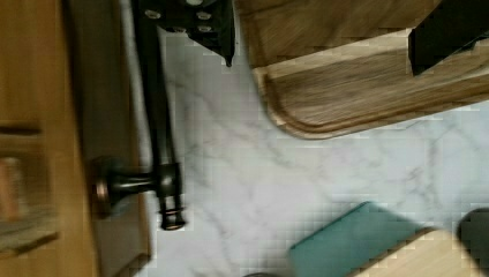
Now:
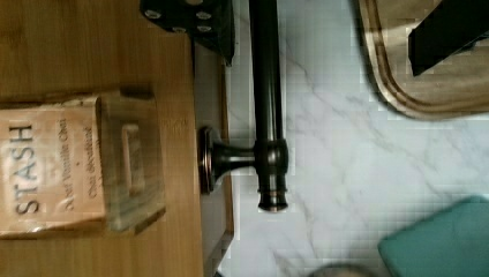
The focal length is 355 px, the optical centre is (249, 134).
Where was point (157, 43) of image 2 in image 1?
[44, 84]
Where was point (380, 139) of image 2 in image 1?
[279, 157]
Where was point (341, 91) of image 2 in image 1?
[242, 117]
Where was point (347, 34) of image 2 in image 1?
[243, 66]
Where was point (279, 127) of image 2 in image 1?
[173, 152]
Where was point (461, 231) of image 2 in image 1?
[345, 234]
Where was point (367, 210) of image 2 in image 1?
[273, 224]
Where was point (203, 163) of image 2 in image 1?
[98, 190]
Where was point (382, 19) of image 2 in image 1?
[267, 55]
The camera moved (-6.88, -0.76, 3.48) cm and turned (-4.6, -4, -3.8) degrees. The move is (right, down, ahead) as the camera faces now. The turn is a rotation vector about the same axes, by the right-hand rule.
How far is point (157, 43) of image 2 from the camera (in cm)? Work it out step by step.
In image 1: (44, 84)
Lens distortion: small
Without the rotation = (44, 84) rotated by (4.6, 4, 3.8) degrees = (77, 44)
Disparity in x = 77 − 157 = -80 px
Pixels from centre = 77 − 249 = -172 px
Depth = (focal length × move right − pixels from centre × move ahead) / disparity = (355 × (-6.88) − (-172) × 3.48) / (-80) = (-2442.4 − (-598.56)) / (-80) = -1843.84 / (-80) = 23.0 cm
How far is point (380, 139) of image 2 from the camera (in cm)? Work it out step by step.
In image 1: (279, 157)
Lens distortion: small
Without the rotation = (279, 157) rotated by (4.6, 4, 3.8) degrees = (303, 131)
Disparity in x = 303 − 380 = -77 px
Pixels from centre = 303 − 249 = 54 px
Depth = (focal length × move right − pixels from centre × move ahead) / disparity = (355 × (-6.88) − 54 × 3.48) / (-77) = (-2442.4 − 187.92) / (-77) = -2630.32 / (-77) = 34.2 cm
